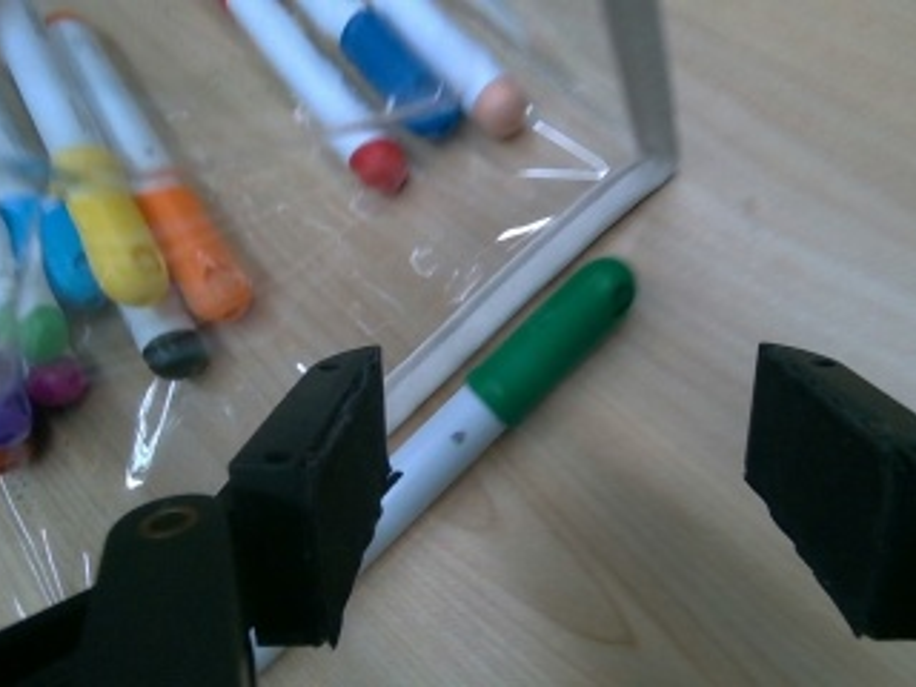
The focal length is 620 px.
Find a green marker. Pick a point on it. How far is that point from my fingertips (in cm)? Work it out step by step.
Where the fingertips would meet: pixel (563, 379), depth ≈ 11.2 cm
Green marker: pixel (571, 322), depth ≈ 14.3 cm
Forward = object depth − fingertip depth = 14.3 − 11.2 = 3.1 cm
Right of the fingertips ≈ 0.4 cm
Down from the fingertips ≈ -1.1 cm
Total distance = √(forward² + right² + down²) = √(3.1² + 0.4² + (-1.1)²) = 3.3 cm
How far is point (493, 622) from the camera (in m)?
0.141
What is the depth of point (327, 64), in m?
0.183
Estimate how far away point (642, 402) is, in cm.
14.9
